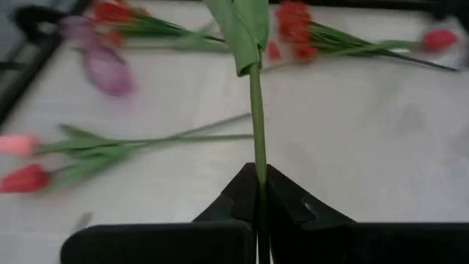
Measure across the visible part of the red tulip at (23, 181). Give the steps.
Physical size ≈ 2.8 cm
Opposite edges: (19, 169), (27, 192)
Size in the image = √((27 − 19)² + (192 − 169)²) = 24 px
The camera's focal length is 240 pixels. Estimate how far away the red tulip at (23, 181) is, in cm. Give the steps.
Depth = focal length × physical size ÷ size in the image = 240 × 2.8 ÷ 24 = 28.0 cm
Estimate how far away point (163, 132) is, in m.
0.33
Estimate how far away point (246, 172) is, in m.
0.10
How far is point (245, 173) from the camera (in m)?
0.10
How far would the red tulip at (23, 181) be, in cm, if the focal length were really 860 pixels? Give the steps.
Depth = focal length × physical size ÷ size in the image = 860 × 2.8 ÷ 24 = 100.3 cm
